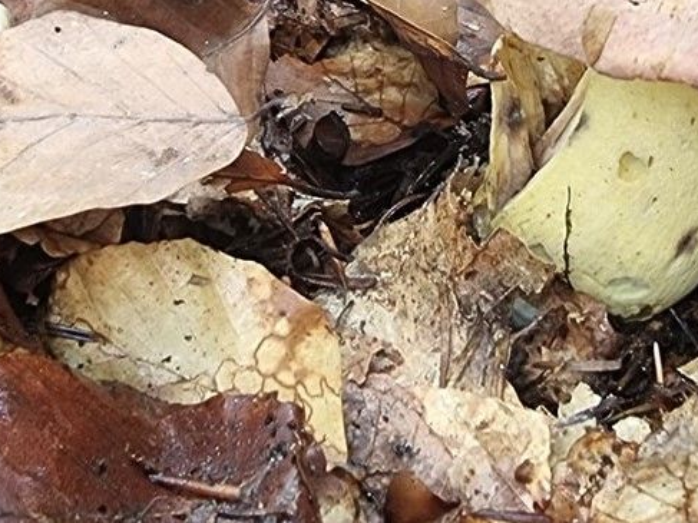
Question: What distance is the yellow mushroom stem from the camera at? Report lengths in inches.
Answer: 15.2

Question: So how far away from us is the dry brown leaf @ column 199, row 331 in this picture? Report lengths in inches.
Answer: 14.3

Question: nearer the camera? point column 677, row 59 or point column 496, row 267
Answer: point column 677, row 59

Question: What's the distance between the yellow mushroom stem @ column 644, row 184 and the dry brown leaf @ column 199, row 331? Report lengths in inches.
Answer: 3.8

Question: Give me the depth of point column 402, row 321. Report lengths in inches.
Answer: 15.2

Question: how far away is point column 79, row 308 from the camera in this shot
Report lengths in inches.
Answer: 14.4

